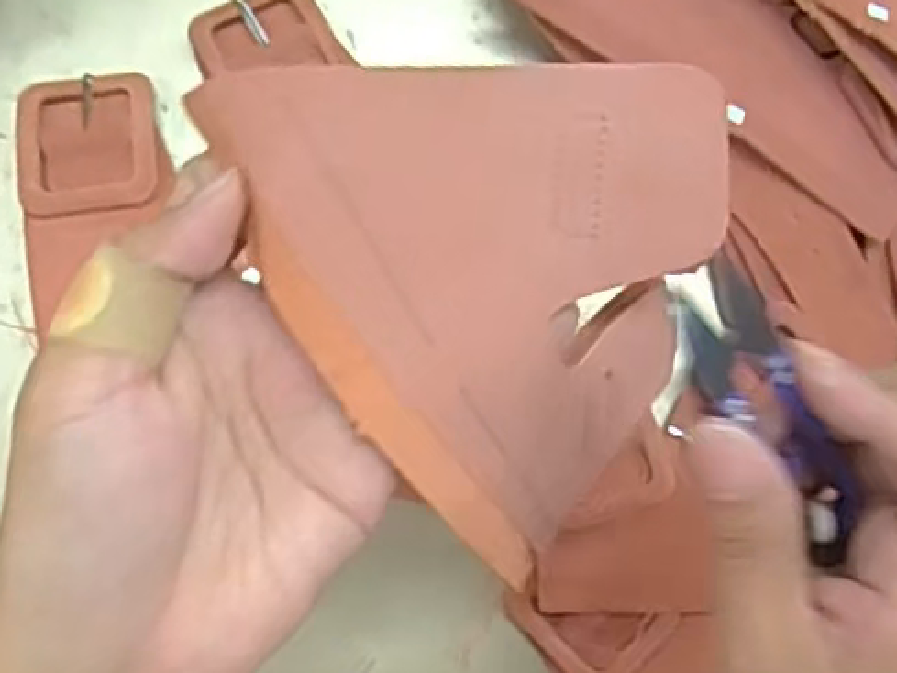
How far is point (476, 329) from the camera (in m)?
0.241
